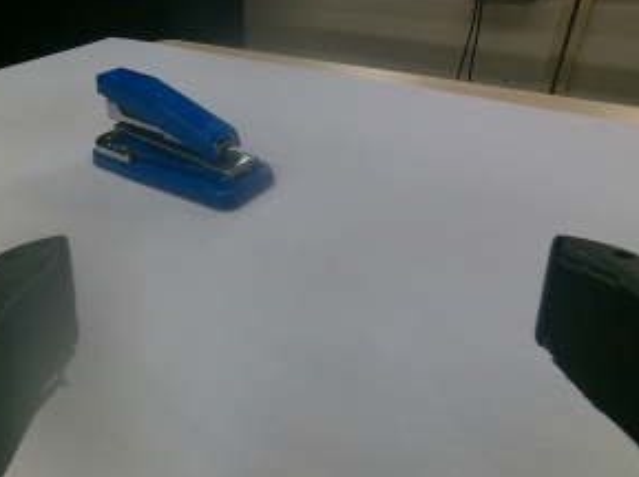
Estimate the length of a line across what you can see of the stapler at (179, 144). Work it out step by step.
True span: about 5.6 cm
Endpoints: (164, 188), (194, 103)
Apparent span = sqrt((194 - 164)^2 + (188 - 103)^2) = 90 px
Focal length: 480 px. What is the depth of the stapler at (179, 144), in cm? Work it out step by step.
Depth = focal length * true span / apparent span = 480 * 5.6 / 90 = 29.9 cm
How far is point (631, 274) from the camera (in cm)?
7.1
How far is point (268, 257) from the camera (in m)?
0.241
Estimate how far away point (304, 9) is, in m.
1.639
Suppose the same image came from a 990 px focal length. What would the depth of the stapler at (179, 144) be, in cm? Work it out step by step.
Depth = focal length * true span / apparent span = 990 * 5.6 / 90 = 61.6 cm
